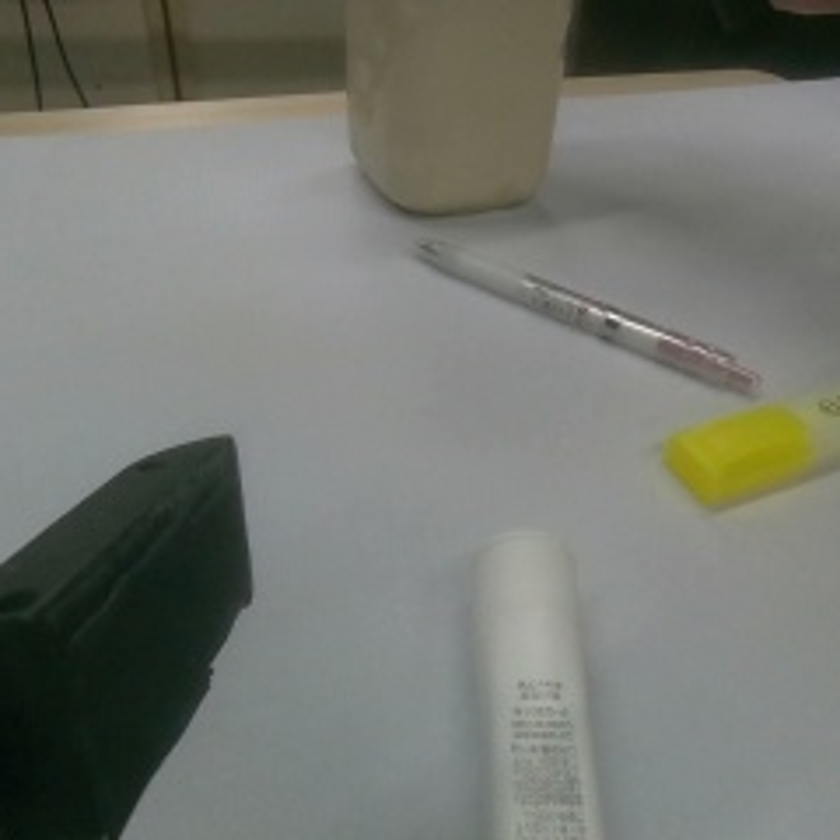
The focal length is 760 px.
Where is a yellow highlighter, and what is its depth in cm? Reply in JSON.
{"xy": [747, 453], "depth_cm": 22.4}
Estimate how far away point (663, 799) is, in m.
0.155
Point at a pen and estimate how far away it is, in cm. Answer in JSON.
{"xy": [575, 309], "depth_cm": 28.6}
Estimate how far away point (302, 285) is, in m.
0.291
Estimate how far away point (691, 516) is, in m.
0.220
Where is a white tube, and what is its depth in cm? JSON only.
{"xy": [547, 796], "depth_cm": 13.1}
